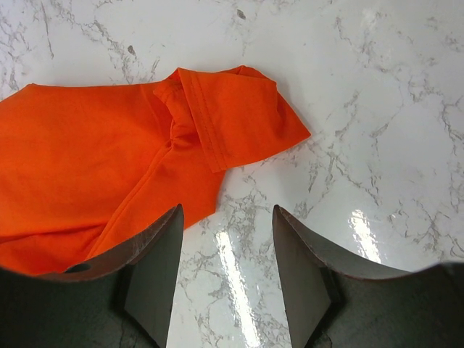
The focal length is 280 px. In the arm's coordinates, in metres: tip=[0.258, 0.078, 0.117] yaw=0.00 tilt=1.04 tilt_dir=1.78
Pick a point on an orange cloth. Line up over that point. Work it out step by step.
Orange cloth: at (97, 159)
Where the gripper would land: (269, 213)
Error right in the picture ≈ -0.172 m
Error up in the picture ≈ 0.056 m
Picture right, in the arm's axes = (cos(yaw), sin(yaw)) = (cos(0.00), sin(0.00)) = (1.000, 0.000)
Picture up, in the arm's axes = (-sin(yaw), cos(yaw)) = (0.000, 1.000)
Move = error right · picture right + error up · picture up = -0.172 · (1.000, 0.000) + 0.056 · (0.000, 1.000) = (-0.172, 0.056) m
Target = tip + move = (0.258, 0.078) + (-0.172, 0.056) = (0.086, 0.134) m
Length of the move = √((-0.172)² + 0.056²) = 0.181 m
Lined up before the move (within 0.02 m)? 0.181 ≥ 0.02, so no
